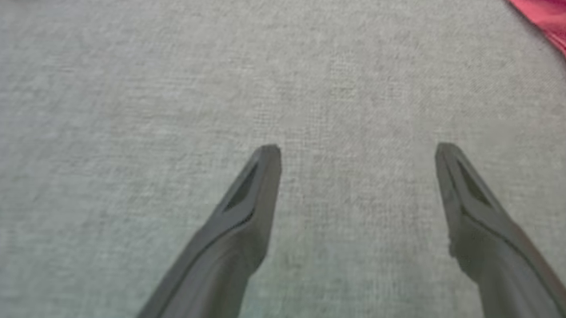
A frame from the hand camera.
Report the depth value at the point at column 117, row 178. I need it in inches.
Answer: Roughly 5.0 inches.
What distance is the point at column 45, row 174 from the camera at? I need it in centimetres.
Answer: It's 12.7 centimetres away.
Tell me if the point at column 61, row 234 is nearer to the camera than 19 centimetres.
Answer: yes
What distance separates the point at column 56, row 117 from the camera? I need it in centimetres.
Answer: Looks like 13.8 centimetres.
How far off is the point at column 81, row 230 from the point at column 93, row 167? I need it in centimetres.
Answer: My estimate is 2.0 centimetres.
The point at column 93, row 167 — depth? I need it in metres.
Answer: Close to 0.128 metres.
